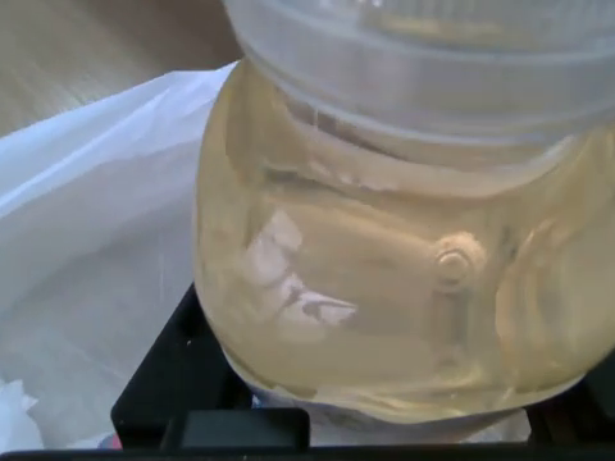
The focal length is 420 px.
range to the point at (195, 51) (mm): 397
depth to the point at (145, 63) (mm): 387
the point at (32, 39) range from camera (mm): 390
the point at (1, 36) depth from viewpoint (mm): 389
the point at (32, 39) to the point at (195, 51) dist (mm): 143
